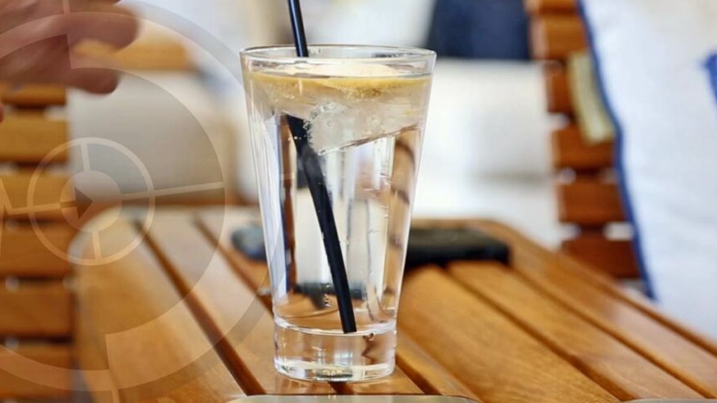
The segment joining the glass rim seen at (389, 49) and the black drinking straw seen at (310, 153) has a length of 0.064 m.
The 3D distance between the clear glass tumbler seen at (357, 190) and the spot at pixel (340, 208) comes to 0.011 m.
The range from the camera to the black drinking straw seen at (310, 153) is 0.692 m.
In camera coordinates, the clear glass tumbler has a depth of 0.697 m.
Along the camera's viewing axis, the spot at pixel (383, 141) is 0.692 m out.
